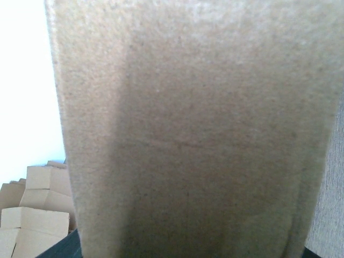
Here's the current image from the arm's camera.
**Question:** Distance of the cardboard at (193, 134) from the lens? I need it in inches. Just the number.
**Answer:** 2.2

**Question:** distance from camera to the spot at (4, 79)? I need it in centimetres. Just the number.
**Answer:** 48.0

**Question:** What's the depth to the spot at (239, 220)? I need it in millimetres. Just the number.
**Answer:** 61

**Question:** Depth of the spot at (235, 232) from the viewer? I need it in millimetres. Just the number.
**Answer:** 62

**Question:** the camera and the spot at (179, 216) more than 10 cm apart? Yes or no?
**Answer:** no

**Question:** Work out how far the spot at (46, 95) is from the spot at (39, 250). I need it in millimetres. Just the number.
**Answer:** 364

